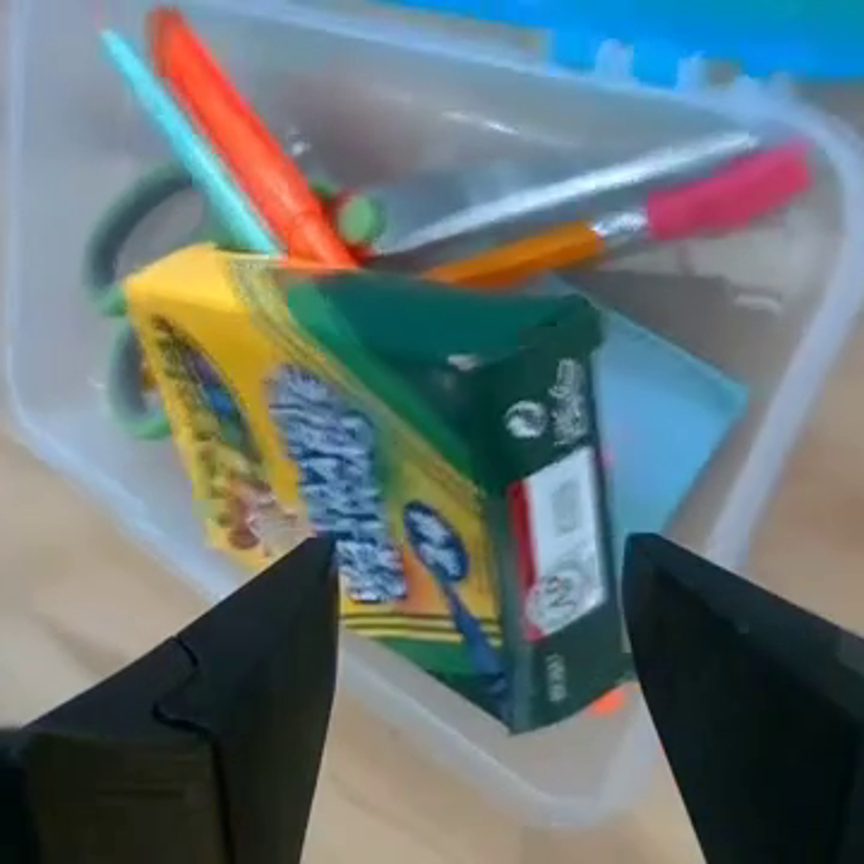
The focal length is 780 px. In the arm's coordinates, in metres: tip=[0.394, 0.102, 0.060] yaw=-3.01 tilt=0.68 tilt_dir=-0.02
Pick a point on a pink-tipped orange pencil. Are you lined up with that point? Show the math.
Pink-tipped orange pencil: at (644, 217)
Going straight down, the gripper lands at: (530, 546)
Error right in the picture: about -0.008 m (measured in the arm's xy plane; from this camera angle, the point appears right of the landing spot)
Error up in the picture: about 0.048 m
Picture right, in the arm's axes = (cos(yaw), sin(yaw)) = (cos(-3.01), sin(-3.01)) = (-0.991, -0.131)
Picture up, in the arm's axes = (-sin(yaw), cos(yaw)) = (0.131, -0.991)
Move = error right * picture right + error up * picture up = -0.008 * (-0.991, -0.131) + 0.048 * (0.131, -0.991) = (0.014, -0.047) m
Target = tip + move = (0.394, 0.102) + (0.014, -0.047) = (0.408, 0.055) m
Length of the move = sqrt(0.014^2 + (-0.047)^2) = 0.049 m
Lined up (within 0.02 m)? 0.049 >= 0.02, so no
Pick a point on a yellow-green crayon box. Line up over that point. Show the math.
Yellow-green crayon box: at (404, 493)
Going straight down, the gripper lands at: (530, 546)
Error right in the picture: about -0.020 m
Error up in the picture: about 0.006 m
Picture right, in the arm's axes = (cos(yaw), sin(yaw)) = (cos(-3.01), sin(-3.01)) = (-0.991, -0.131)
Picture up, in the arm's axes = (-sin(yaw), cos(yaw)) = (0.131, -0.991)
Move = error right * picture right + error up * picture up = -0.020 * (-0.991, -0.131) + 0.006 * (0.131, -0.991) = (0.021, -0.003) m
Target = tip + move = (0.394, 0.102) + (0.021, -0.003) = (0.415, 0.099) m
Length of the move = sqrt(0.021^2 + (-0.003)^2) = 0.021 m
Lined up already (within 0.02 m)? 0.021 >= 0.02, so no
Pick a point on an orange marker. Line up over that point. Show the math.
Orange marker: at (248, 150)
Going straight down, the gripper lands at: (530, 546)
Error right in the picture: about -0.085 m
Error up in the picture: about 0.063 m
Picture right, in the arm's axes = (cos(yaw), sin(yaw)) = (cos(-3.01), sin(-3.01)) = (-0.991, -0.131)
Picture up, in the arm's axes = (-sin(yaw), cos(yaw)) = (0.131, -0.991)
Move = error right * picture right + error up * picture up = -0.085 * (-0.991, -0.131) + 0.063 * (0.131, -0.991) = (0.092, -0.051) m
Target = tip + move = (0.394, 0.102) + (0.092, -0.051) = (0.486, 0.051) m
Length of the move = sqrt(0.092^2 + (-0.051)^2) = 0.105 m
Lined up already (within 0.02 m)? 0.105 >= 0.02, so no
